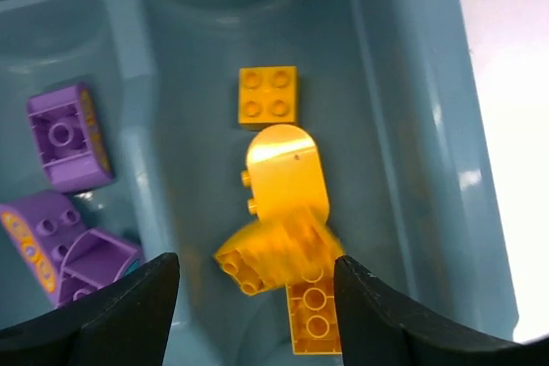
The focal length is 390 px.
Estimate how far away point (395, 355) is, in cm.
7.5
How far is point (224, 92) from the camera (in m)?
0.227
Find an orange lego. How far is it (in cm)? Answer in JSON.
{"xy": [267, 89], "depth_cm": 20.8}
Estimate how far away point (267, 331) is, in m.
0.237
